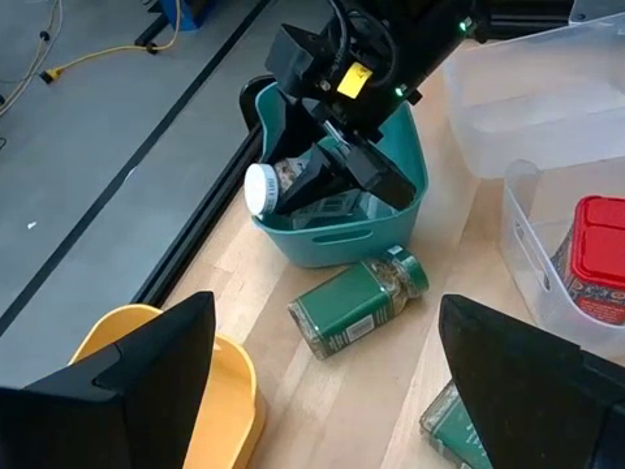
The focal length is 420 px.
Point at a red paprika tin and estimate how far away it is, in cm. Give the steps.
Location: (611, 262)
Endpoints: (605, 321), (618, 198)
Apparent size = sqrt((618 - 605)^2 + (321 - 198)^2) = 124 px
Actual size ≈ 8.0 cm
Distance from the camera = focal length * actual size / apparent size = 420 * 8.0 / 124 = 27.1 cm
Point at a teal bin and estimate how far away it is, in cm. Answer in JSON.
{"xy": [322, 246], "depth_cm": 36.2}
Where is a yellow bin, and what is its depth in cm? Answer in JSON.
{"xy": [232, 408], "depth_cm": 34.2}
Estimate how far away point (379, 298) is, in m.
0.322
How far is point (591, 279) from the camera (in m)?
0.249
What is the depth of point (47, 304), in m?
1.662
